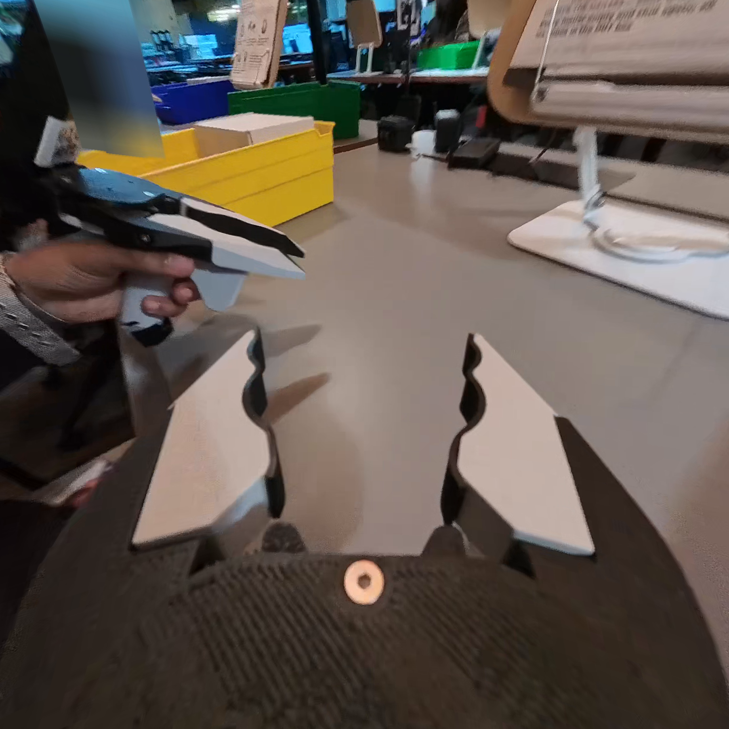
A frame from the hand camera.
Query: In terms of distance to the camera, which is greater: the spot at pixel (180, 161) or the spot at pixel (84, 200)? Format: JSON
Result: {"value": "spot at pixel (180, 161)"}
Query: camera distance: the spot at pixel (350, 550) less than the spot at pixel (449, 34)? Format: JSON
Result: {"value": true}
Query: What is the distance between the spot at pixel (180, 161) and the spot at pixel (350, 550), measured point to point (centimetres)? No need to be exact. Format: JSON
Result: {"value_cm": 60}
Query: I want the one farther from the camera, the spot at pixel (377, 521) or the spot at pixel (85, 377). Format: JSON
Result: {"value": "spot at pixel (85, 377)"}
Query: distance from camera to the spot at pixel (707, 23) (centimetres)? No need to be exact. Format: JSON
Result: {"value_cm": 20}
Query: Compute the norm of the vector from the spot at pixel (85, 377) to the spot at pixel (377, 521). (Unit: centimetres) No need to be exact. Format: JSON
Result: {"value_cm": 161}
